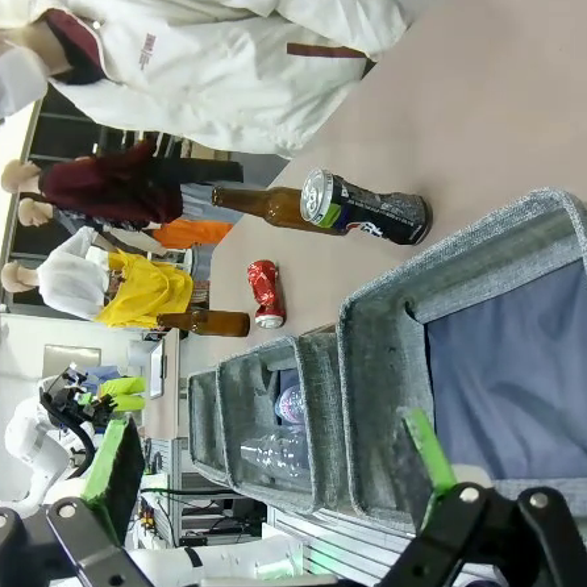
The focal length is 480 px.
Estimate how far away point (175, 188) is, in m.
2.26
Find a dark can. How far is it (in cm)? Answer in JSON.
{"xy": [334, 204], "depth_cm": 44.7}
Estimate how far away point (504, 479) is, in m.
0.35
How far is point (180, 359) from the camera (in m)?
2.59
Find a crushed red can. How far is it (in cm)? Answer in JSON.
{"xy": [270, 316], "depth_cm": 82.5}
